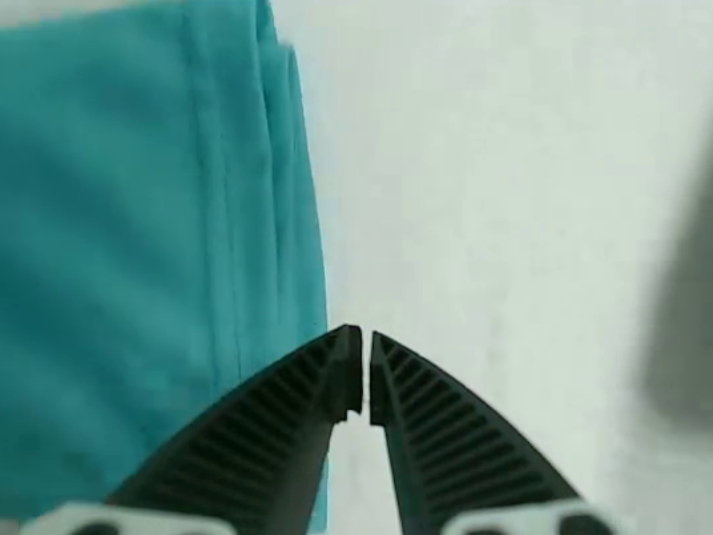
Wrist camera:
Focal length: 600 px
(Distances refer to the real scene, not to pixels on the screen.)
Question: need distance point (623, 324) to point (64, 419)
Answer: About 17.0 cm.

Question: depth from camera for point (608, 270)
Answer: About 17.8 cm.

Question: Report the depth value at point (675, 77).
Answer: About 16.9 cm.

